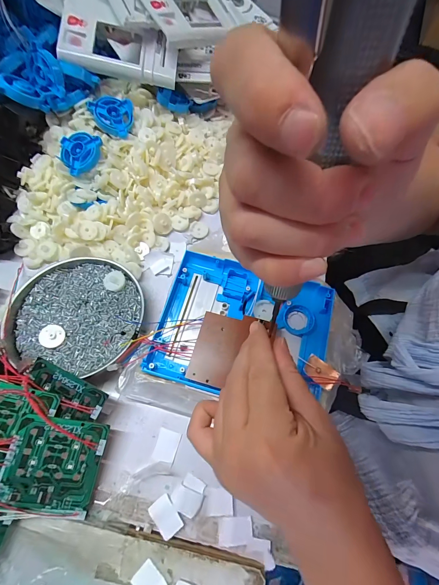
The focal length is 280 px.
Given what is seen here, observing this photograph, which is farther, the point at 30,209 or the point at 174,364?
the point at 30,209

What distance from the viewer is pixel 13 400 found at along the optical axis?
0.236m

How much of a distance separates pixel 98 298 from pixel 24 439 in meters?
0.142

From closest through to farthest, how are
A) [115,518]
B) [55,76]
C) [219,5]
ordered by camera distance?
[115,518] → [55,76] → [219,5]

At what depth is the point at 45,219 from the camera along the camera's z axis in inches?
13.71

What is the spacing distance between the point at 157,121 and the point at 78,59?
0.110 metres

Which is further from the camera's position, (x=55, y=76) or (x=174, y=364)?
(x=55, y=76)

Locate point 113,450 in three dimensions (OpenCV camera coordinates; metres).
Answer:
(-0.101, 0.151, 0.264)

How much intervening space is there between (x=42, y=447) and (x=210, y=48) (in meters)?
0.510

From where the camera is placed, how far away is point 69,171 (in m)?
0.338

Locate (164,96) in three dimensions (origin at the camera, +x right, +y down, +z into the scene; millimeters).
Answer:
(-77, -278, 391)

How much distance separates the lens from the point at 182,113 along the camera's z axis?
40.9 centimetres

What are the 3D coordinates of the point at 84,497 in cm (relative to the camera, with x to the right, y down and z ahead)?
(-11.5, 17.4, 23.5)

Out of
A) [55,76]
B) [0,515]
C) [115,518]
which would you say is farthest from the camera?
[55,76]

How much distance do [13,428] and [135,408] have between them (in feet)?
0.328

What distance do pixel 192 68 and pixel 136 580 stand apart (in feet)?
1.841

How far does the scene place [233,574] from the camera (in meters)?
0.220

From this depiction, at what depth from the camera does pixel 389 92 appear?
73 millimetres

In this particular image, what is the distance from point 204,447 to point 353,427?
0.711ft

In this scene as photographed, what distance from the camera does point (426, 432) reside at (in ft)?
0.621

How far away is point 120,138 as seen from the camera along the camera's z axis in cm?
37.0

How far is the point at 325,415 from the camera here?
6.72 inches
